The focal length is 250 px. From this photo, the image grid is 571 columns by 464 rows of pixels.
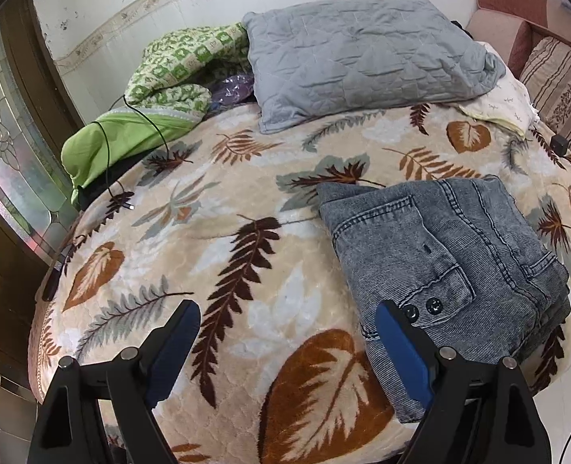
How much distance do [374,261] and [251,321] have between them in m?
0.13

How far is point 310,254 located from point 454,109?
1.759 ft

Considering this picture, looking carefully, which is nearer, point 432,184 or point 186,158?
point 432,184

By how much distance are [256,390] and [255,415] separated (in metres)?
0.03

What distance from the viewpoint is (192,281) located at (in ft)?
0.88

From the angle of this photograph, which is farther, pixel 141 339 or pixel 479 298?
pixel 141 339

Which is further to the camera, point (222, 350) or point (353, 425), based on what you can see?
point (222, 350)

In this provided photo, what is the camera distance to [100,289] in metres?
0.29

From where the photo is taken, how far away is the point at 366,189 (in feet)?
0.80

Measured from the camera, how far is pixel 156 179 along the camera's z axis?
1.587ft

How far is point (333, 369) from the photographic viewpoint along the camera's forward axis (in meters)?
0.18

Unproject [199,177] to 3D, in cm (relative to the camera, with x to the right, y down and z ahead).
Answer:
(-16.0, -10.2, 42.9)

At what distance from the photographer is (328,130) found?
1.501 feet

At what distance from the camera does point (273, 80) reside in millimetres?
463

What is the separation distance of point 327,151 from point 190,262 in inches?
11.24

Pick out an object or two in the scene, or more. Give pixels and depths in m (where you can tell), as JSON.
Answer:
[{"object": "leaf-patterned blanket", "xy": [215, 265], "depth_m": 0.280}, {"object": "grey quilted pillow", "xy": [367, 60], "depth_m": 0.406}, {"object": "black cable", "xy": [108, 164]}]

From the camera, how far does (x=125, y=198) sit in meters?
0.46

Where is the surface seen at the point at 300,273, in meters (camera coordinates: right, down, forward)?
(0.016, 0.043, 0.252)
